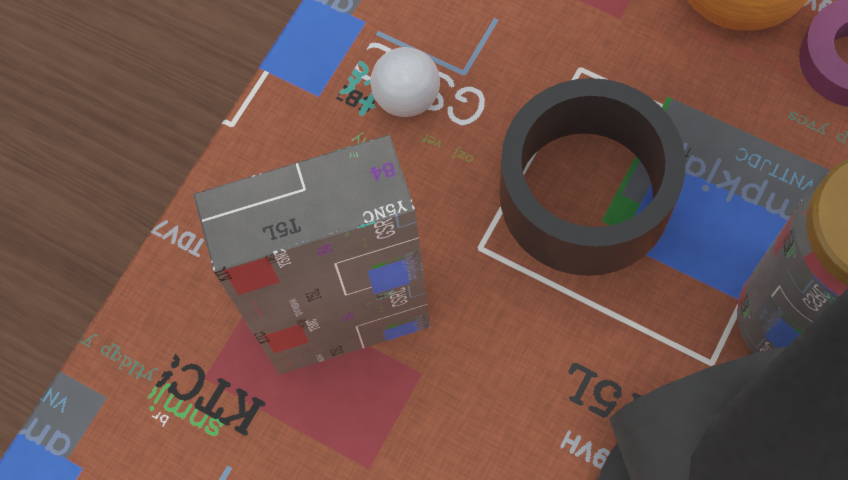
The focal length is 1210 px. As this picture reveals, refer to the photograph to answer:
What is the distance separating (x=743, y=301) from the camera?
0.637m

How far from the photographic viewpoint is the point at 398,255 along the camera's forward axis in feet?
1.776

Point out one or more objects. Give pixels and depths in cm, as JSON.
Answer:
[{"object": "box", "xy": [320, 253], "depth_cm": 51.0}, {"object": "ball", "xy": [405, 82], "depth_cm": 67.3}]

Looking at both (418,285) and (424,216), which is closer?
(418,285)

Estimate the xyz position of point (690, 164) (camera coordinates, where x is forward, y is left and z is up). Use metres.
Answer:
(0.689, -0.152, 0.043)

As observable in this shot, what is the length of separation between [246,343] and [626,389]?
0.208m

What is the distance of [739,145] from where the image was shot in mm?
692

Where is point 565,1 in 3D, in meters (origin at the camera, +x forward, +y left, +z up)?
(0.729, -0.085, 0.144)

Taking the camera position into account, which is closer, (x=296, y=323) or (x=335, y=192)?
(x=335, y=192)

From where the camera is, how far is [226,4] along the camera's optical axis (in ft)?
5.963

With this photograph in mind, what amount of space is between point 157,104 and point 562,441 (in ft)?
4.117

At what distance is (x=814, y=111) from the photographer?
0.698 metres

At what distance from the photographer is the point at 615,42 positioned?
28.28 inches

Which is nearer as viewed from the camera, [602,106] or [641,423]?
[641,423]

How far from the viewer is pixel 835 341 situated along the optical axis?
0.319 metres

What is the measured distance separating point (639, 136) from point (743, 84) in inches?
3.25

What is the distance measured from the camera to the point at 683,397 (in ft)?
1.631

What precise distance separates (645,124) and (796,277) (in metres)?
0.144
